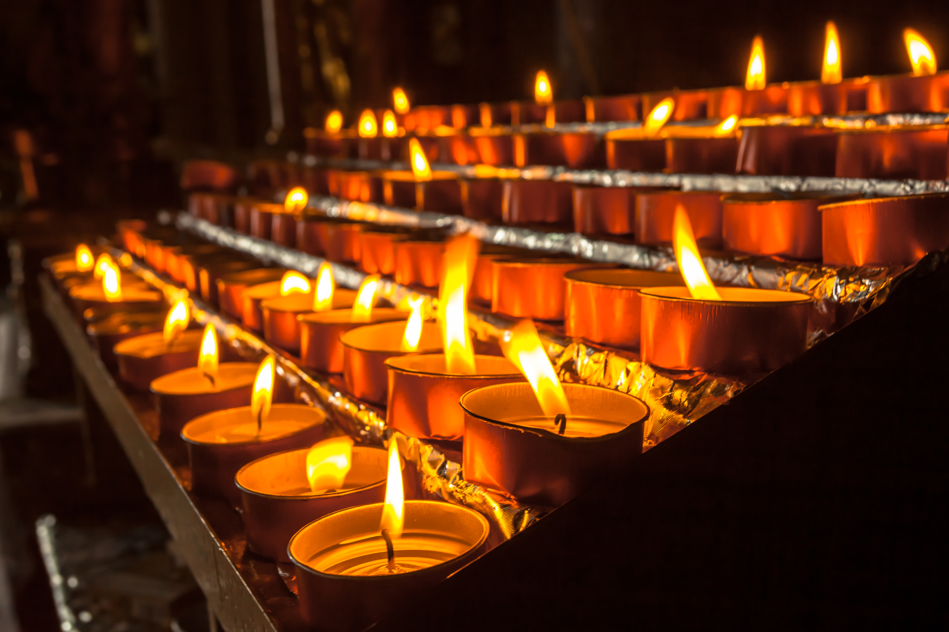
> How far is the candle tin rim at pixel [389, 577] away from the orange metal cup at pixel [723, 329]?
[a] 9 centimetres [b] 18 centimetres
a
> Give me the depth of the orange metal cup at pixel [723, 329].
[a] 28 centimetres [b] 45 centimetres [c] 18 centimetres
a
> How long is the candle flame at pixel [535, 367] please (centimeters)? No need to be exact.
2 centimetres
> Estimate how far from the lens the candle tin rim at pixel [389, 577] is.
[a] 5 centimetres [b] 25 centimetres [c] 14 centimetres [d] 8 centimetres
b
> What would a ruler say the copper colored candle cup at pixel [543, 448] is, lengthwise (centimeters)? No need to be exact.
4 centimetres
